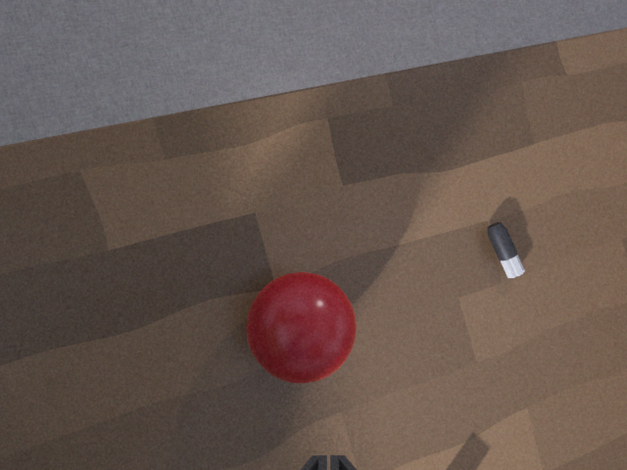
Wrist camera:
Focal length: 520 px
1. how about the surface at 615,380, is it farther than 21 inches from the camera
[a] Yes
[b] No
[b]
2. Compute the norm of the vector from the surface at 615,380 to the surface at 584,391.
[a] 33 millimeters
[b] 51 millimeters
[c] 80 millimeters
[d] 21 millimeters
[a]
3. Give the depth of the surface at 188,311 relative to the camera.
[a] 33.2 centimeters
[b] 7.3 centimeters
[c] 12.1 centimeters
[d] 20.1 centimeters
[a]
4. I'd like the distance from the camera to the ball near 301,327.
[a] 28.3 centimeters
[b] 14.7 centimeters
[a]
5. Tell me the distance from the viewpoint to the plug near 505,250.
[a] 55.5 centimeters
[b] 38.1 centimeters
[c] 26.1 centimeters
[b]
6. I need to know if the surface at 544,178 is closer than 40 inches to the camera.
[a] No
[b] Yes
[b]
